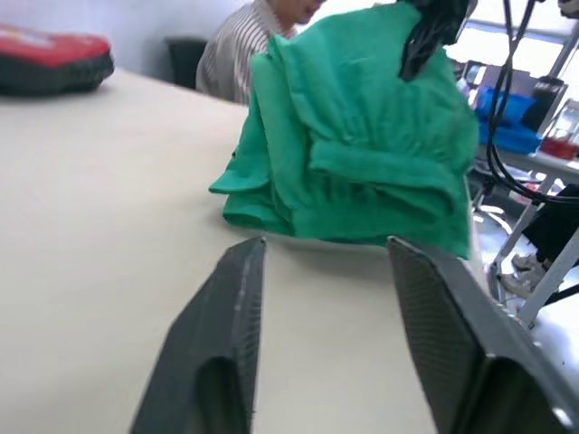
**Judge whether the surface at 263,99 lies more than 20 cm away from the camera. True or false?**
True

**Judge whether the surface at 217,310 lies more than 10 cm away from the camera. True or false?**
False

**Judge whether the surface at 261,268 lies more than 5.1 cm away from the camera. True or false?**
True

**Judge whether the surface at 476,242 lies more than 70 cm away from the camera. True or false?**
False

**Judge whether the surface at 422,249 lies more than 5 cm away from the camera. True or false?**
True

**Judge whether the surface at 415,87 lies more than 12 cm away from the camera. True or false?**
True

